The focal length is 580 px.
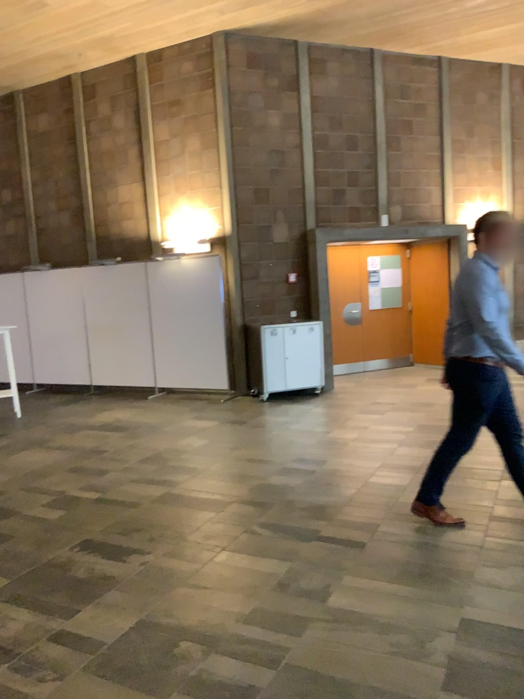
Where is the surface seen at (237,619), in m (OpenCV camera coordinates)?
(-0.12, 1.24, 2.65)

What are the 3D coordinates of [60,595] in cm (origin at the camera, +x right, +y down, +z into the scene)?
(-103, 126, 297)

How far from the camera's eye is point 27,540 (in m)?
3.67

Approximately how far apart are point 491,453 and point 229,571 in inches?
91.0

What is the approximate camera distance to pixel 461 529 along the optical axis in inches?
135

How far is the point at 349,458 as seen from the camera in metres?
4.89

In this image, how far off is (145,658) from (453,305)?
2372 mm

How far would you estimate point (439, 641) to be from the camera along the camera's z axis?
7.93 ft

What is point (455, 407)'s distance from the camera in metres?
3.39

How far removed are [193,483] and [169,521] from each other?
2.30 feet

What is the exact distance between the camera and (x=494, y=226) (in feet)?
10.6

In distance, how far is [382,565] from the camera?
10.1 ft

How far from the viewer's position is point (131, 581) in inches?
120

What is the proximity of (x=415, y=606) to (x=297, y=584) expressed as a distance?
0.58 m

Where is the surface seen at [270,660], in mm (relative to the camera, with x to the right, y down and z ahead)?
(29, 1266, 2359)

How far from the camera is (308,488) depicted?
14.0 ft
